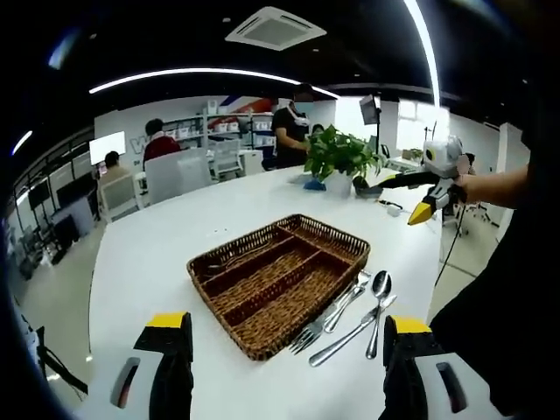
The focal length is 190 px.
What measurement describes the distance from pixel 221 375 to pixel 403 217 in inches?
30.80

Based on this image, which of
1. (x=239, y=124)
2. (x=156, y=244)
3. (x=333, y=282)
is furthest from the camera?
(x=239, y=124)

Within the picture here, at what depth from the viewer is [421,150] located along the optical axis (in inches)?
121.44

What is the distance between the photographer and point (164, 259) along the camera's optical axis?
1.376 ft

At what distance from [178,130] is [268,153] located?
2.831m

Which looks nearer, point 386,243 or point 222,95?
point 386,243

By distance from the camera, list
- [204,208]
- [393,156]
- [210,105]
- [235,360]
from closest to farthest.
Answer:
[235,360], [204,208], [210,105], [393,156]

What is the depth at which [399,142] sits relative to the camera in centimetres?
420.0

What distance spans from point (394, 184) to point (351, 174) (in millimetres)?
491

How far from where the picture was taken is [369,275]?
377mm

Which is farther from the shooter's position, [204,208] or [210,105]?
[210,105]

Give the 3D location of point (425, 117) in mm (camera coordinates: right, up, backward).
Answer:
(3659, 2979, -3336)

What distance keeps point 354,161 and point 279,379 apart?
0.735m

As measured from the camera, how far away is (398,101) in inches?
144.18

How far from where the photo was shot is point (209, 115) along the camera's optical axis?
3.984 m

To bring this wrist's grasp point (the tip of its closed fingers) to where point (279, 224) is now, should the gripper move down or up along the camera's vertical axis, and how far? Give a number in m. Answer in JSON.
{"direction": "up", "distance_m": 0.059}

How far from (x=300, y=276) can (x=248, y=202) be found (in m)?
0.505

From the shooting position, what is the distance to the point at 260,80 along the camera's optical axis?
13.022 ft

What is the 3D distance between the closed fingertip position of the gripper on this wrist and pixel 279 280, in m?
0.211

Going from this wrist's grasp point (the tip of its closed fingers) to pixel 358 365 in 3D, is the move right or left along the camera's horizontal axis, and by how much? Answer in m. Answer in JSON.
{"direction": "right", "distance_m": 0.104}

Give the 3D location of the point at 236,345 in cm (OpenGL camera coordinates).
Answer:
(-8.7, -18.8, -24.4)

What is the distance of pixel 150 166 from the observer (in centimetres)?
89.1

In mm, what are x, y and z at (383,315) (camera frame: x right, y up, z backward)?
(175, -166, -289)

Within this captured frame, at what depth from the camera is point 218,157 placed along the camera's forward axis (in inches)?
103.53

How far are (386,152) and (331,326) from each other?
364.8 centimetres

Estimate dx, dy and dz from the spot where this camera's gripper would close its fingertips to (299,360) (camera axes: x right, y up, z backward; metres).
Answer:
(0.016, -0.146, -0.096)

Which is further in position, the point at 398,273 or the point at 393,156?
the point at 393,156
